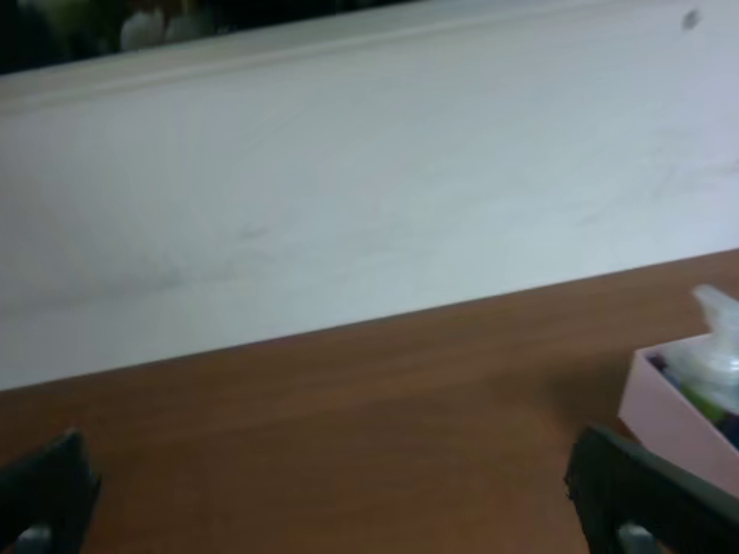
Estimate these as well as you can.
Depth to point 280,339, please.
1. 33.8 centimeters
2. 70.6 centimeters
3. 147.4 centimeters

2.

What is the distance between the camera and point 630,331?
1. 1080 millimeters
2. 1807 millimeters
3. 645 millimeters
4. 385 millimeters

3.

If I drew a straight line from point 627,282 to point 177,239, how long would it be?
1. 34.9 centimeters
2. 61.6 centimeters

2.

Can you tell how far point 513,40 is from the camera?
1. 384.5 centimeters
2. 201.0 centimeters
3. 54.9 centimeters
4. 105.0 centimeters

3.

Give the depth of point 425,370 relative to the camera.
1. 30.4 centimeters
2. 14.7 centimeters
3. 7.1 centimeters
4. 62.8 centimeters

4.

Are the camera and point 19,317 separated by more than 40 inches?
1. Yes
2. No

2.

